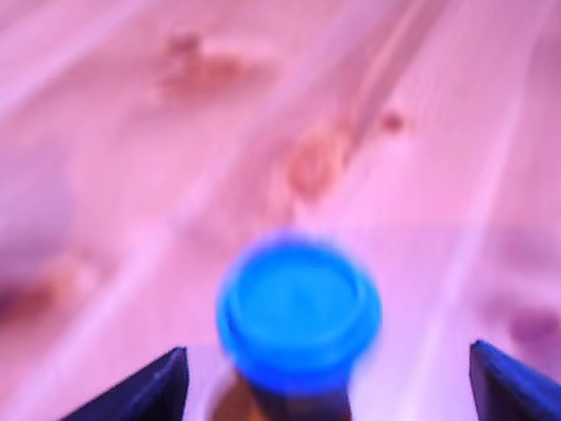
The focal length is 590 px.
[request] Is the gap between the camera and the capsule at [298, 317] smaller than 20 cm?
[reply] yep
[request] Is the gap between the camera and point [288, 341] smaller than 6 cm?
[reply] nope
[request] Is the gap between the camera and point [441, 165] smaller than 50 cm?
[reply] yep
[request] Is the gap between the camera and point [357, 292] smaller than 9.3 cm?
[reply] nope
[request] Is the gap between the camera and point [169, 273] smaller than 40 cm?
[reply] yep
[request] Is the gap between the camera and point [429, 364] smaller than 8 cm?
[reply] nope
